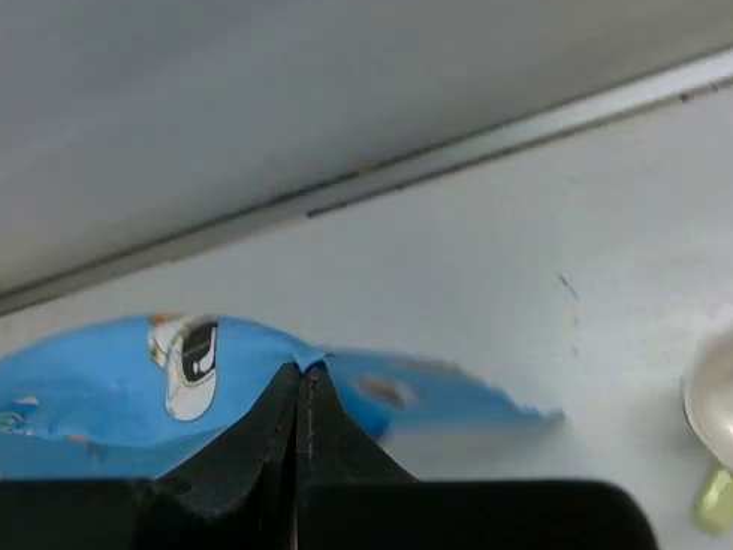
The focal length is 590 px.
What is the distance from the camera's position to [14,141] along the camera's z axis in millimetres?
491

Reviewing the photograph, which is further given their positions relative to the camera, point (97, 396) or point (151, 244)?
point (151, 244)

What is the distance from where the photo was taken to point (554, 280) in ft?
1.55

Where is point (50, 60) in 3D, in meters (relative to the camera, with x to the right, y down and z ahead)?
(-0.223, -0.152, 0.405)

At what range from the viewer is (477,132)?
540 mm

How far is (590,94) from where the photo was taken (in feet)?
1.64

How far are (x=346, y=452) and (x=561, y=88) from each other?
0.47 meters

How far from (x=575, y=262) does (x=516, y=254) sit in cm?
4.5

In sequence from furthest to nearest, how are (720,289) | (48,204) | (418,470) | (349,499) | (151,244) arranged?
(151,244), (48,204), (418,470), (720,289), (349,499)

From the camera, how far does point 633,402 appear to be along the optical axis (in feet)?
1.40

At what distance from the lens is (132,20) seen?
1.248ft

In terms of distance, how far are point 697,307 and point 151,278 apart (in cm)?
54.6

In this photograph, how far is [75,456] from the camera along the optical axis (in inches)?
6.93

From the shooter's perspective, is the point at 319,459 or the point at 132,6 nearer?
the point at 319,459

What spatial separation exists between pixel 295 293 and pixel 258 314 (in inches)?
1.88

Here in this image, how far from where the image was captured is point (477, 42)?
1.433ft

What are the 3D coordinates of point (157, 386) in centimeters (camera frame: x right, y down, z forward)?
(-6.4, 3.4, 17.5)

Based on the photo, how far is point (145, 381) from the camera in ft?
0.58

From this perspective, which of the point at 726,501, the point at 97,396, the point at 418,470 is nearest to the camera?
the point at 97,396

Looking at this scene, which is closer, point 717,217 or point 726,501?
point 726,501

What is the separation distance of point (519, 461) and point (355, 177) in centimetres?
30.1

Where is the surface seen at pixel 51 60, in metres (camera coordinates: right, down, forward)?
(-0.222, -0.152, 0.405)

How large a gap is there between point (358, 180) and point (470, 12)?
209 millimetres
